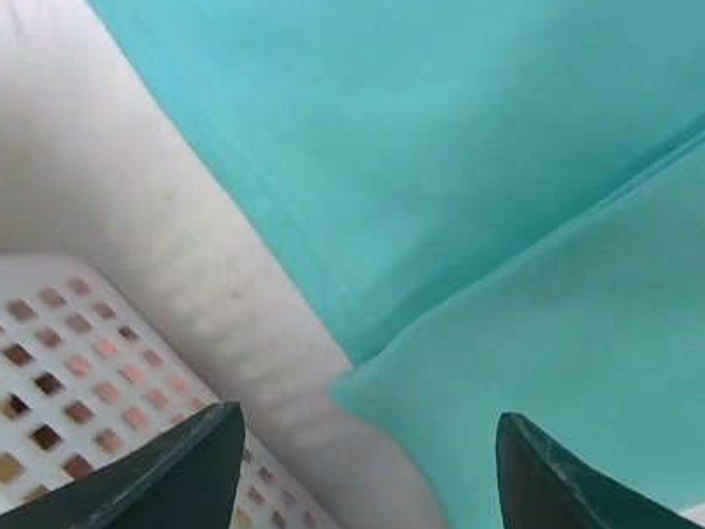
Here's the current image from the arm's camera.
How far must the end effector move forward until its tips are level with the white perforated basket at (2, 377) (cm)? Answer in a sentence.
Measured along the approach axis, the fingertips are short of the white perforated basket at (2, 377) by 1.7 centimetres.
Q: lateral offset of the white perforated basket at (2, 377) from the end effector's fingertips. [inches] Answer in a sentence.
Compared with the fingertips, the white perforated basket at (2, 377) sits off to the side by 3.6 inches to the left.
